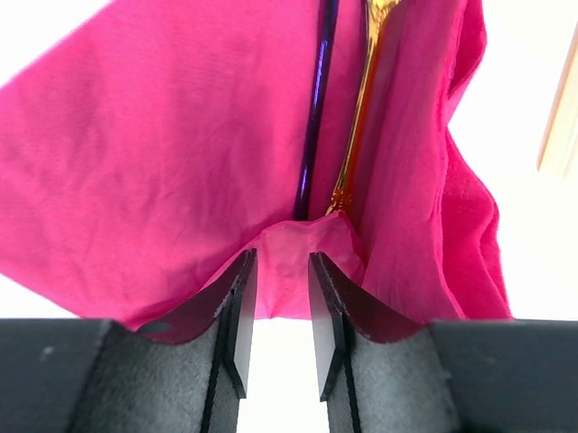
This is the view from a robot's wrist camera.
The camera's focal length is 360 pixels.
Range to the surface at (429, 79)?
11.1 centimetres
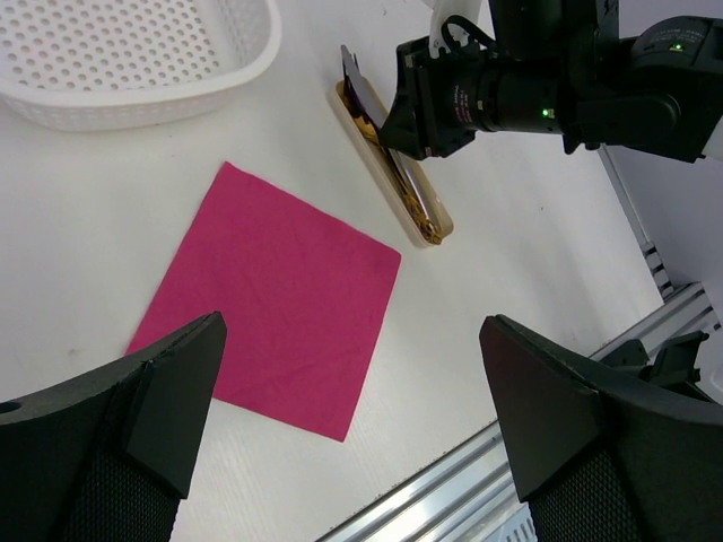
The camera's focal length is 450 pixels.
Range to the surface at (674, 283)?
73.4 centimetres
